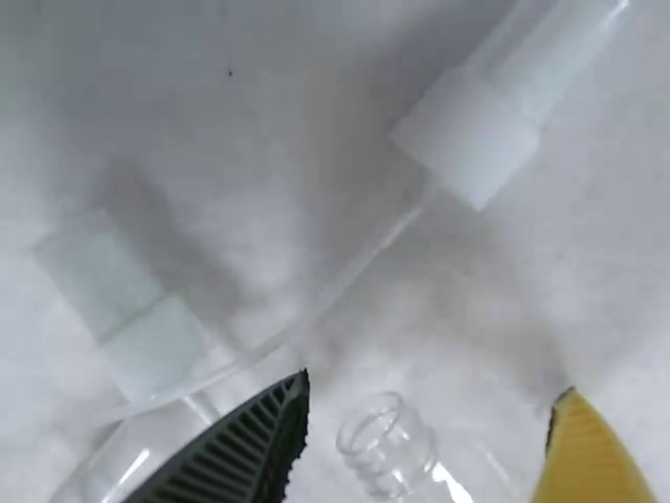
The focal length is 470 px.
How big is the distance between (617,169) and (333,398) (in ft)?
0.296

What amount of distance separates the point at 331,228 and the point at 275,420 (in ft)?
0.140

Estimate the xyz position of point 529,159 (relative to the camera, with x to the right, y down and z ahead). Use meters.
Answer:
(0.042, -0.020, 0.102)

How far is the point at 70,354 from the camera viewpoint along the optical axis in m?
0.123

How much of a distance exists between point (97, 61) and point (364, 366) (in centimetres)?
9.4

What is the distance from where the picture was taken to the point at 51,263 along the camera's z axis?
0.110m

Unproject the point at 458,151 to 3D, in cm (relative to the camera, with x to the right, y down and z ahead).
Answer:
(2.6, -2.1, 9.9)

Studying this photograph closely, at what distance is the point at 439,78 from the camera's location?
9.3 centimetres

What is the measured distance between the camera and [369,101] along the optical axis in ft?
0.311

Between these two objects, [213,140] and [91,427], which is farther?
[91,427]

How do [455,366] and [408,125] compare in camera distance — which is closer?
[408,125]

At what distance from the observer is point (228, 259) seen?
0.362 ft

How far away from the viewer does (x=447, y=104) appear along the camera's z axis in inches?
3.72

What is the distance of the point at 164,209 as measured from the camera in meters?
0.105

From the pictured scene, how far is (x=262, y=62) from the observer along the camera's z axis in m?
0.091

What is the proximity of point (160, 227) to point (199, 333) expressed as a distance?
0.098 feet
